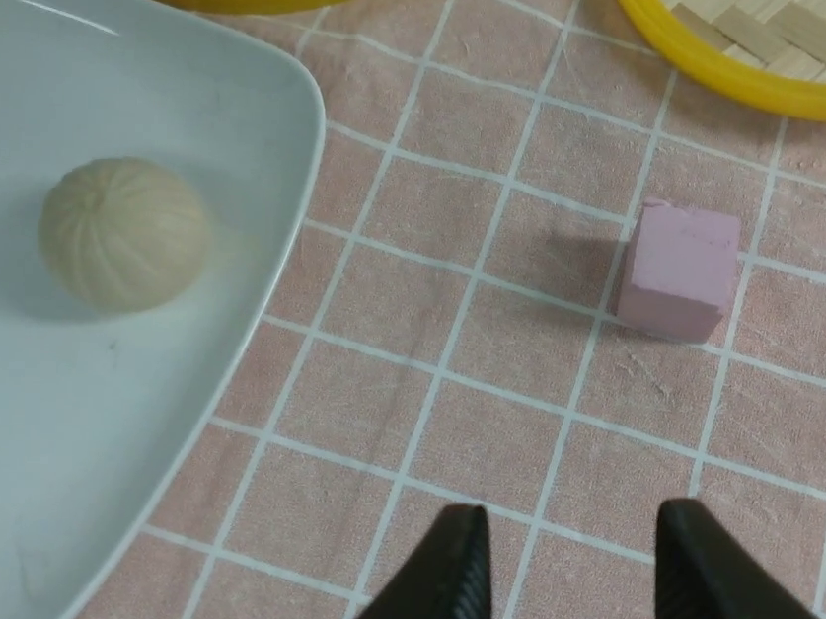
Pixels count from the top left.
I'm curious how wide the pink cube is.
roughly 3.7cm

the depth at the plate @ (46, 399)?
Approximately 29.9cm.

